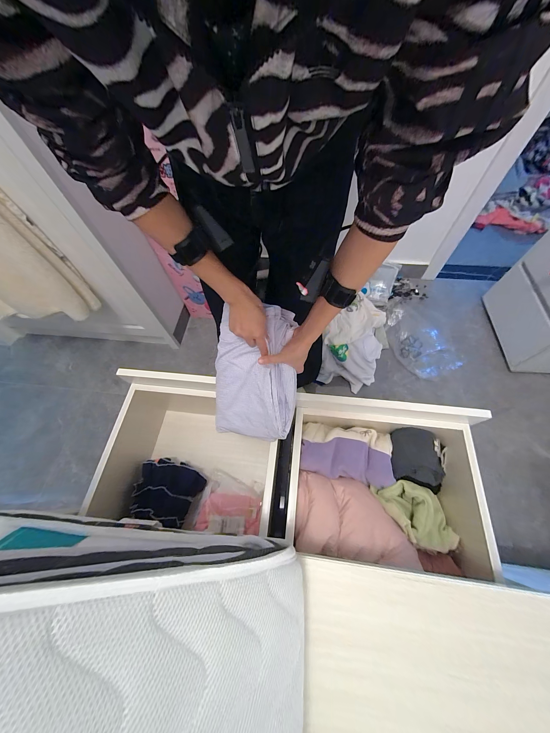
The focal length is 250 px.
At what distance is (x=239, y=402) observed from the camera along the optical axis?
1.923 feet

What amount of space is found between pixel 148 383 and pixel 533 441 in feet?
4.476

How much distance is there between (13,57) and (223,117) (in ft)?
0.449

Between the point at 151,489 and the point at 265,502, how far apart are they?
1.108 feet

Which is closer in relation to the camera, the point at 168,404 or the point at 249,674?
the point at 249,674

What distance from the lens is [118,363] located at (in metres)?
1.101

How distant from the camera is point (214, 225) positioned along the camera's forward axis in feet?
1.246

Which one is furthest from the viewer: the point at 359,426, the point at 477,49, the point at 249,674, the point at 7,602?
the point at 359,426

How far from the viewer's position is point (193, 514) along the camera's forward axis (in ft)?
2.419

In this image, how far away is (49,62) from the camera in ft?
0.565

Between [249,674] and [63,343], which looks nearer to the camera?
[249,674]

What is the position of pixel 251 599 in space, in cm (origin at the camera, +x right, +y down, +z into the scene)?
(-2.9, 29.1, 31.0)

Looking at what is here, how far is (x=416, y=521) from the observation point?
61.1 cm

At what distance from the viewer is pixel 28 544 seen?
42.2 centimetres

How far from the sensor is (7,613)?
178 mm

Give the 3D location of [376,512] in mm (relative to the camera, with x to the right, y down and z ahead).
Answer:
(250, 360, 613)

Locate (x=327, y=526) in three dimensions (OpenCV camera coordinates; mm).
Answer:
(119, 364, 567)

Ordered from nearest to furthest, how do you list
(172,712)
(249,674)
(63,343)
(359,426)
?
1. (172,712)
2. (249,674)
3. (359,426)
4. (63,343)

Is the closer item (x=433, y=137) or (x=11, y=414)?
(x=433, y=137)

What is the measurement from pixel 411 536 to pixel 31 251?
46.63 inches

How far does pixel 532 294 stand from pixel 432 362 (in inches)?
16.01

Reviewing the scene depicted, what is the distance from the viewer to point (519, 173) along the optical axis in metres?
1.389

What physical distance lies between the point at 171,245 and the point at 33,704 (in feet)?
1.532
